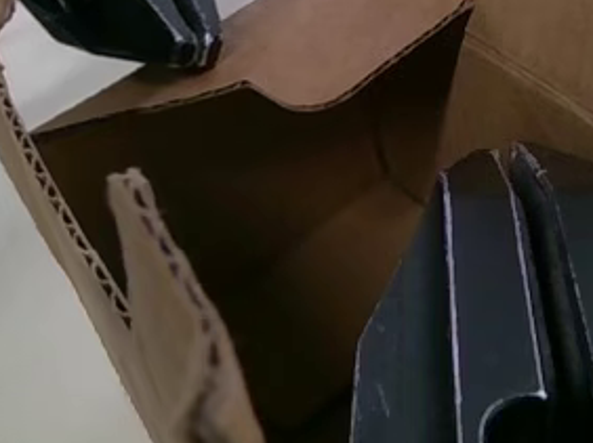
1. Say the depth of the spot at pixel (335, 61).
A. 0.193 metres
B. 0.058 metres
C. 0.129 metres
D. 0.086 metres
C. 0.129 metres
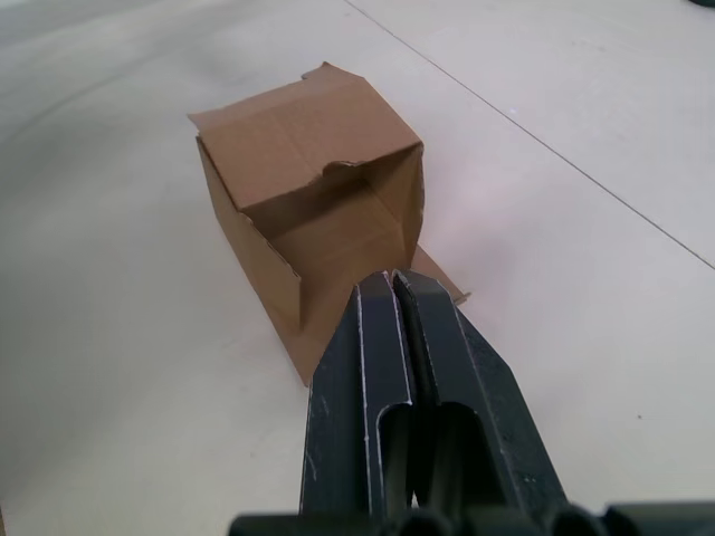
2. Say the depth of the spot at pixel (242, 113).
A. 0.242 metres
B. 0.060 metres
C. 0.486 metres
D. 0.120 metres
A. 0.242 metres
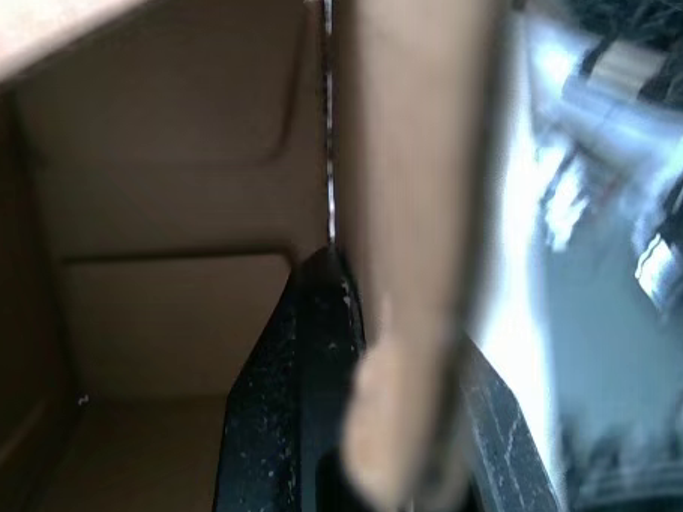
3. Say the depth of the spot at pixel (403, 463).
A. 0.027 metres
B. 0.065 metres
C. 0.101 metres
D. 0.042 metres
B. 0.065 metres
